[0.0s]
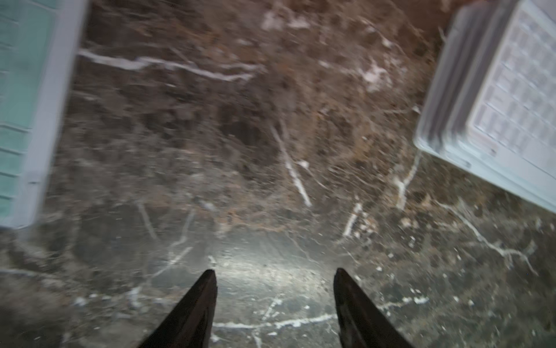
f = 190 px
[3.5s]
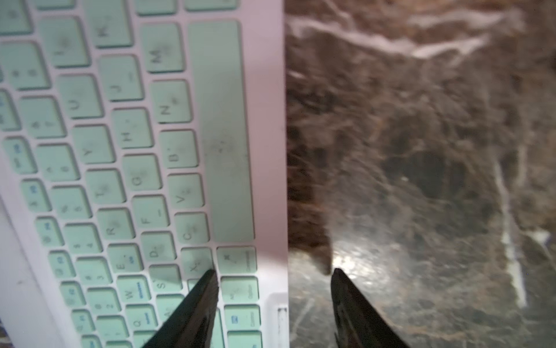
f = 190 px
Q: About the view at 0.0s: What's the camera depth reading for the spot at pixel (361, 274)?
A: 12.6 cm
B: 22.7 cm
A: B
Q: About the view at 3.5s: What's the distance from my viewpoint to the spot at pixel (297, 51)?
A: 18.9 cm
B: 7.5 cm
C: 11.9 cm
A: B
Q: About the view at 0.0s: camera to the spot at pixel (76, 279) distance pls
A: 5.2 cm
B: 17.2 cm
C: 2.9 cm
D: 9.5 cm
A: B
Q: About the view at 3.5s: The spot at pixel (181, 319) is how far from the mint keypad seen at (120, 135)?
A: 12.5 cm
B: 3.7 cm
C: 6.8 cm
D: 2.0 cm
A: C
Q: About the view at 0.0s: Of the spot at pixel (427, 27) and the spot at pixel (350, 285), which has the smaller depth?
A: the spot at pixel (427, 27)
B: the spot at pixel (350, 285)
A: B
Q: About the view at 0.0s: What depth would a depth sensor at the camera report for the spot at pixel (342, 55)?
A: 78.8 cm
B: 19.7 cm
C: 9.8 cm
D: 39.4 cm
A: B
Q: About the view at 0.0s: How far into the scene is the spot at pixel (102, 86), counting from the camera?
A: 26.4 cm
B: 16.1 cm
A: B
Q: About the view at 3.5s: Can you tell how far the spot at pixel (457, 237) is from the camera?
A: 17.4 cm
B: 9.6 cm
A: B
